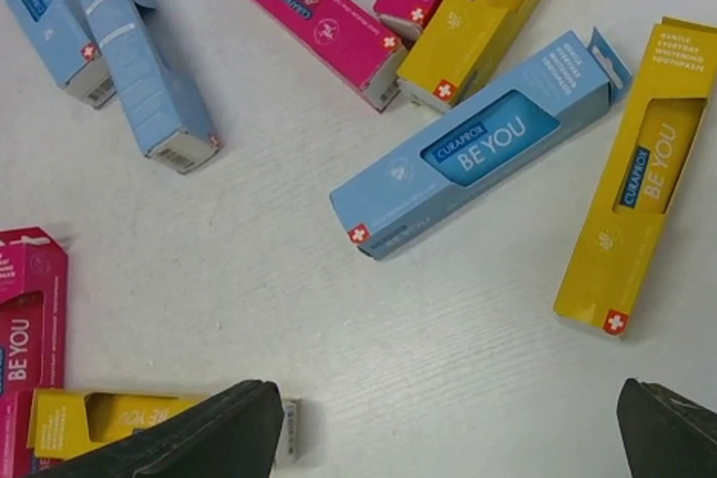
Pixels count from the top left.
Prompt: After a horizontal flip (left swapped with right), which half of the image would the yellow carton near 687,54 be in, right or left?
(A) right
(B) left
Response: B

Prompt: Scanning this image right to left, as in Arabic, would you reach the light blue carton near 530,109 before or after the centre?
(A) after
(B) before
Response: B

Prompt: Which half, bottom or top, does the light blue carton near 530,109 occupy after the frame is given a three-quarter turn clockwise?
(A) bottom
(B) top
Response: B

